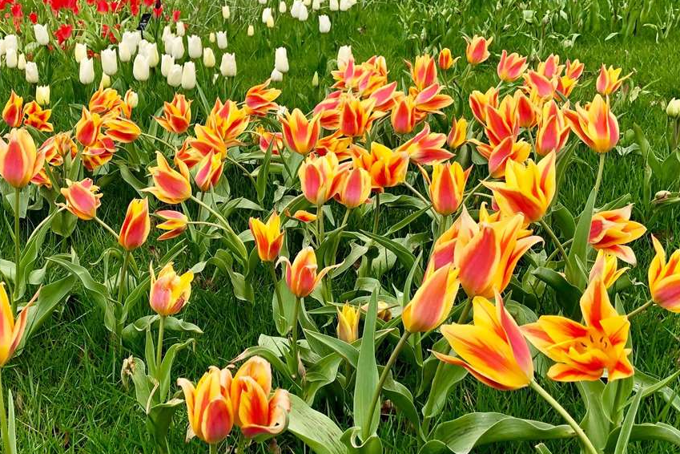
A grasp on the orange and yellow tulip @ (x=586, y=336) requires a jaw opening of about 95mm.
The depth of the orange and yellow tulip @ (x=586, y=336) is 707mm.
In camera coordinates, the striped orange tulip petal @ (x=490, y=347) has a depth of 705mm.
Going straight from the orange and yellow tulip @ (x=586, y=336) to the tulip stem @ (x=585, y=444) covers 93mm.
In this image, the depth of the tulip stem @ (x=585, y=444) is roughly 741mm.
